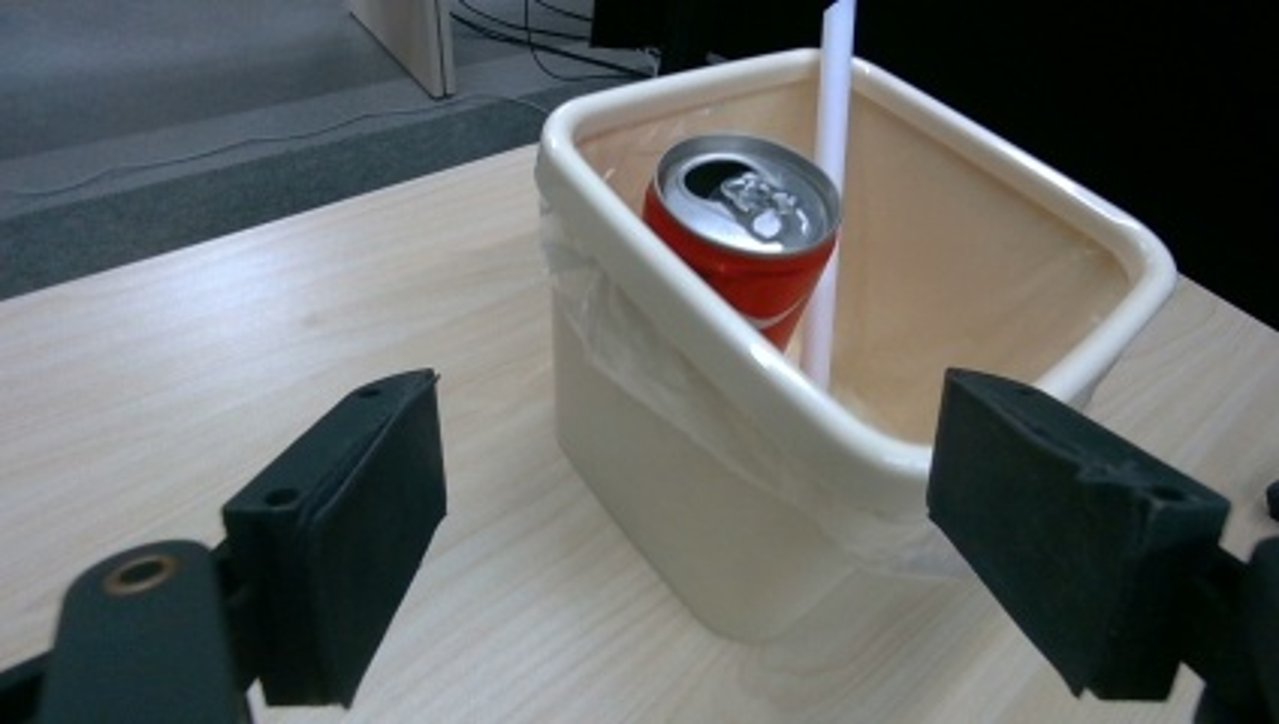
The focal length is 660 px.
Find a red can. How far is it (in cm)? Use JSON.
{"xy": [746, 230], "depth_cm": 17.7}
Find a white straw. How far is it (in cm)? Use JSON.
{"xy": [837, 98], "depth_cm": 25.5}
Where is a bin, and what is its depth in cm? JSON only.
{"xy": [725, 454], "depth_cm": 17.6}
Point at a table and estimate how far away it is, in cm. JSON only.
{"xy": [227, 336], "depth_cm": 31.8}
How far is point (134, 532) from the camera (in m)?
0.252
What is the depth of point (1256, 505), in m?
0.334
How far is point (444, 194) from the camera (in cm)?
41.0
